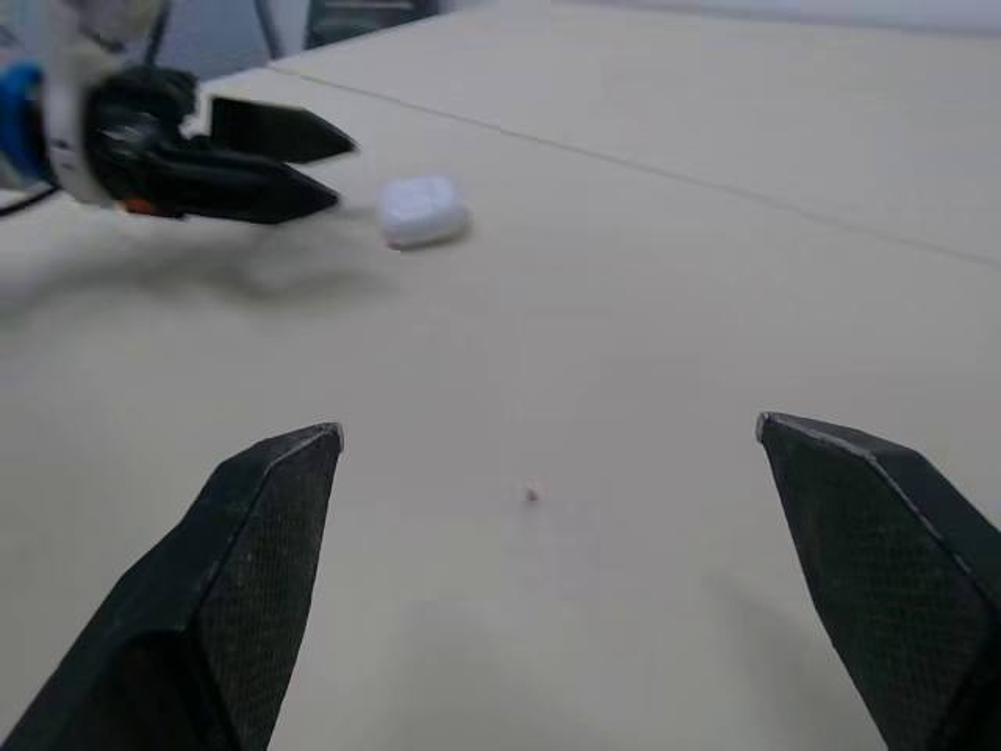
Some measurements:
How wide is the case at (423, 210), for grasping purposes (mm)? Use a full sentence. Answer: The breadth of the case at (423, 210) is about 44 millimetres.
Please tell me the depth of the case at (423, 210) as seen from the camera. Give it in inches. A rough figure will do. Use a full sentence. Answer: From the viewpoint of this photo, the case at (423, 210) is 12 inches away.
